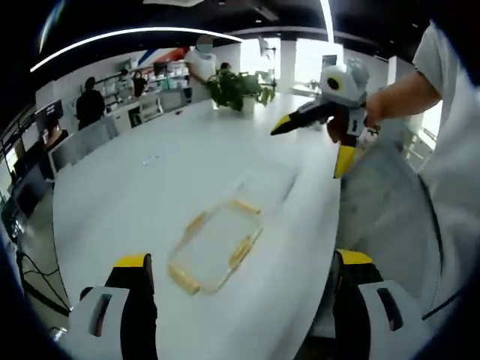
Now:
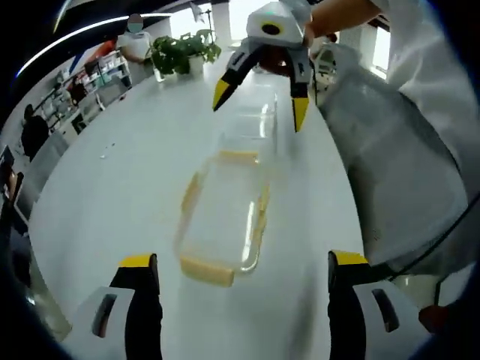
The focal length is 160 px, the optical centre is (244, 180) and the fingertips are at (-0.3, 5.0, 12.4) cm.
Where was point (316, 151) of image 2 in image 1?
[316, 220]
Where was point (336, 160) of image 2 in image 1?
[332, 230]
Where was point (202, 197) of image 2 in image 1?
[203, 231]
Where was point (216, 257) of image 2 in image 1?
[193, 274]
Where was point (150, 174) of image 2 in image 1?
[175, 195]
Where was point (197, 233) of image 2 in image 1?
[188, 255]
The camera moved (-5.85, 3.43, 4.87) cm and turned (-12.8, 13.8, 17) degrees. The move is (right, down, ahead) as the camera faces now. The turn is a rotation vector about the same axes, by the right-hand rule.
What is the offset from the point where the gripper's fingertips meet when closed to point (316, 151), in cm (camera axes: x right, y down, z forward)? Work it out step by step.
Same point in image 1: (316, 220)
Lens distortion: small
Without the rotation = (316, 220) rotated by (12.8, -13.8, -17) degrees = (276, 167)
Disparity in x = 276 - 316 = -40 px
Pixels from centre = 276 - 244 = 32 px
Depth = (focal length × move right - pixels from centre × move ahead) / disparity = (160 × (-5.85) - 32 × 4.87) / (-40) = (-936 - 155.84) / (-40) = -1091.84 / (-40) = 27.3 cm
Right of the camera ≈ 13.4 cm
Down from the camera ≈ -5.4 cm
From the fingertips = (right, down, depth) - fingertips = (13.4, -5.4, 27.3) - (-0.3, 5.0, 12.4) = (13.7, -10.4, 14.9) cm
Between the fingers? no
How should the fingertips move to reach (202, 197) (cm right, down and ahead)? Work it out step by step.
Same point in image 1: (203, 231)
Lens distortion: small
Without the rotation = (203, 231) rotated by (12.8, -13.8, -17) degrees = (175, 212)
Disparity in x = 175 - 202 = -27 px
Pixels from centre = 175 - 244 = -69 px
Depth = (focal length × move right - pixels from centre × move ahead) / disparity = (160 × (-5.85) - (-69) × 4.87) / (-27) = (-936 - (-336.03)) / (-27) = -599.97 / (-27) = 22.2 cm
Right of the camera ≈ -5.9 cm
Down from the camera ≈ 2.5 cm
From the fingertips = (right, down, depth) - fingertips = (-5.9, 2.5, 22.2) - (-0.3, 5.0, 12.4) = (-5.6, -2.5, 9.8) cm
Between the fingers? no
